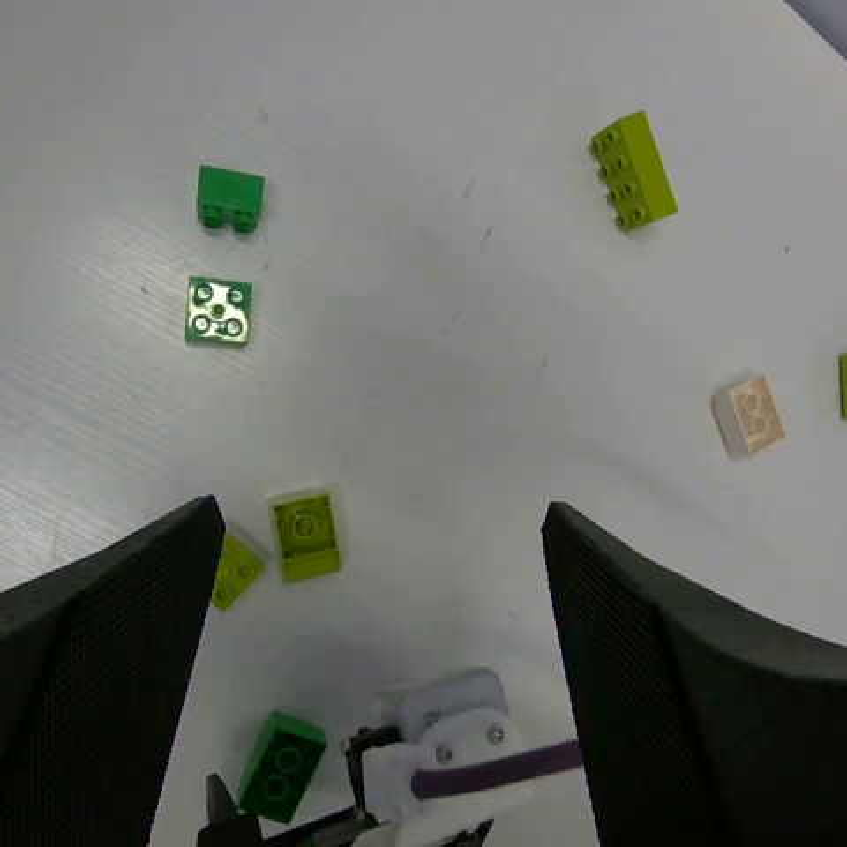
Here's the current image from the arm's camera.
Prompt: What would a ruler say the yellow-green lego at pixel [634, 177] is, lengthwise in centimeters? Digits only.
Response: 6.0

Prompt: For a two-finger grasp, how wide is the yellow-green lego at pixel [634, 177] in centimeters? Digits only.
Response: 3.3

